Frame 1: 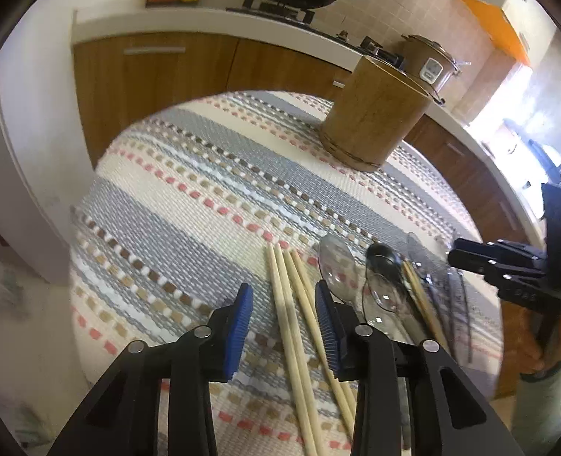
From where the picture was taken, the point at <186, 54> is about 0.34 m away.
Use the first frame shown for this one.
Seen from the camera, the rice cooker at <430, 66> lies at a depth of 0.63 m.
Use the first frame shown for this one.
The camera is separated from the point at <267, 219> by 0.18 m.
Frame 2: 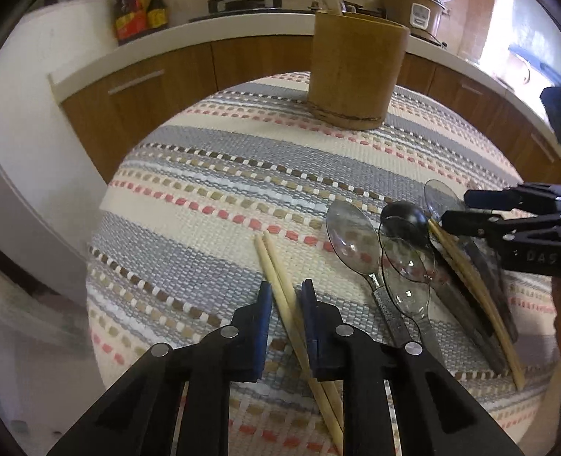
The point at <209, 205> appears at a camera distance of 0.17 m.
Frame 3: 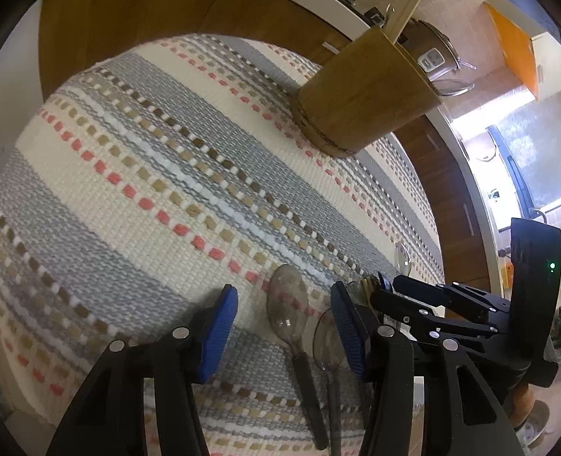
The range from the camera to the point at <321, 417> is 0.13 m.
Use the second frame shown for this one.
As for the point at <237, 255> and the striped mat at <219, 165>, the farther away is the striped mat at <219, 165>.
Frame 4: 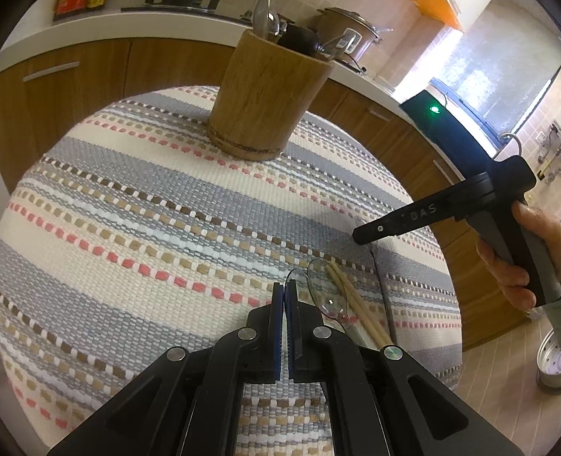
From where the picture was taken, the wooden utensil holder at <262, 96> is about 0.17 m away.
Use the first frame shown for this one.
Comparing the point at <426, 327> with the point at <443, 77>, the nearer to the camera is the point at <426, 327>.
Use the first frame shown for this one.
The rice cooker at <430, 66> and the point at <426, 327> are 1.05 m apart.
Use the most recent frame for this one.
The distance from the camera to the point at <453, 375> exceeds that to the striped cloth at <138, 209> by 0.04 m.
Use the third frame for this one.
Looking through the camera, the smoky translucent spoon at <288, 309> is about 0.15 m away.
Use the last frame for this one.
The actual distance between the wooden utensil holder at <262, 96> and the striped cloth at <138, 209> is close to 0.14 m.
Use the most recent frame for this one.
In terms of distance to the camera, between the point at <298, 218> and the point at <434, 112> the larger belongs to the point at <298, 218>.
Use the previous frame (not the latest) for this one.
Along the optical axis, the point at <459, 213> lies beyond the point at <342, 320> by 0.66 m.
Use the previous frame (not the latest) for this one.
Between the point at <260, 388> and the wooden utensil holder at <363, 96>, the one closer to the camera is the point at <260, 388>.
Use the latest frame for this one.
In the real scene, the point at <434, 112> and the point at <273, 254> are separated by 0.19 m, point to point.
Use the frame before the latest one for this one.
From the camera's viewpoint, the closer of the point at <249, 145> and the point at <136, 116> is the point at <136, 116>.
